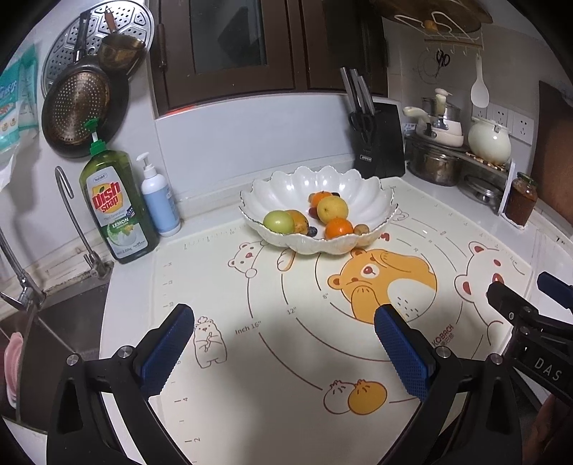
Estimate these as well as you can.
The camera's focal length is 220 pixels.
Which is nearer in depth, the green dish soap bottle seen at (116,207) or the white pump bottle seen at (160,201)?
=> The green dish soap bottle
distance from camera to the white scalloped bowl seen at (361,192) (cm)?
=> 44.6 centimetres
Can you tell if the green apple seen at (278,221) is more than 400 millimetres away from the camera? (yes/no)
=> No
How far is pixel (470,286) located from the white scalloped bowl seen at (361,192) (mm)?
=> 294 millimetres
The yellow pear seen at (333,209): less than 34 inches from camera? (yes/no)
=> Yes
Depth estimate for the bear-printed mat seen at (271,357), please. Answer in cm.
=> 22.1 centimetres
